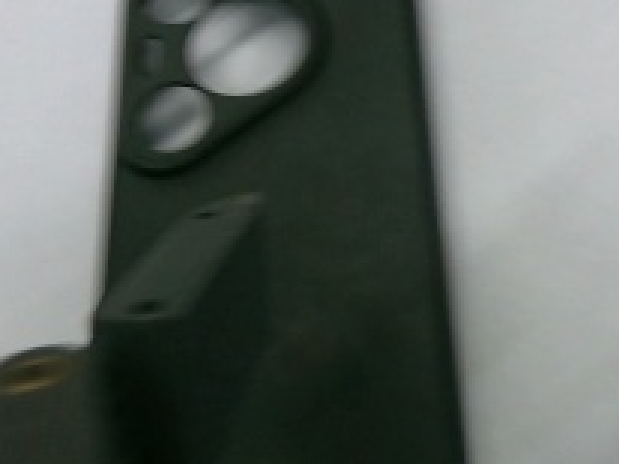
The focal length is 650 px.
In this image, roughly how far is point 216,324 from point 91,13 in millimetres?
137

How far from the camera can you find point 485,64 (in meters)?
0.153

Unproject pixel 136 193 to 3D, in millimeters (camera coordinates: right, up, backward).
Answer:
(-40, 9, -159)

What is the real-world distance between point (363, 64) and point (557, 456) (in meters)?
0.095

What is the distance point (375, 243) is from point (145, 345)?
0.077 m

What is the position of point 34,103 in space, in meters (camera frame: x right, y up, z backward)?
(-0.071, 0.034, -0.181)

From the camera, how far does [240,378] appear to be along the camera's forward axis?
89mm

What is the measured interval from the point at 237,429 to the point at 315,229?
0.044 m

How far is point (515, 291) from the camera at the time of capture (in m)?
0.134

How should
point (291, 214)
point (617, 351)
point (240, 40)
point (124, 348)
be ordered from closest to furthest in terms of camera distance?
point (124, 348) < point (617, 351) < point (291, 214) < point (240, 40)

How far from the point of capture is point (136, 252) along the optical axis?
0.155 meters

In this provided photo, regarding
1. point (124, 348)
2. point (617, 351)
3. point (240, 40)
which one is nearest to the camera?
point (124, 348)

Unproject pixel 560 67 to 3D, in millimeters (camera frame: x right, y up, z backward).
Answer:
(61, 40, -148)

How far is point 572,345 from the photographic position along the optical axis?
5.02 inches

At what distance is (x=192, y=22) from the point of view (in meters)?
0.169

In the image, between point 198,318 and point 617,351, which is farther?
point 617,351

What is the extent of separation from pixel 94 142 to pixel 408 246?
8.6 cm

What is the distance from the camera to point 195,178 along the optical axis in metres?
0.156

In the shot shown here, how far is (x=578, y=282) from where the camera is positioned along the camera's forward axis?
13.1cm

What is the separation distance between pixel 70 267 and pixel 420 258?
3.23 inches

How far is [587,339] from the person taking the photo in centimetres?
12.7

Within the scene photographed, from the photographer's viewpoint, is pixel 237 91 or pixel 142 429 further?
pixel 237 91

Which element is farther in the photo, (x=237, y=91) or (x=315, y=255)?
(x=237, y=91)
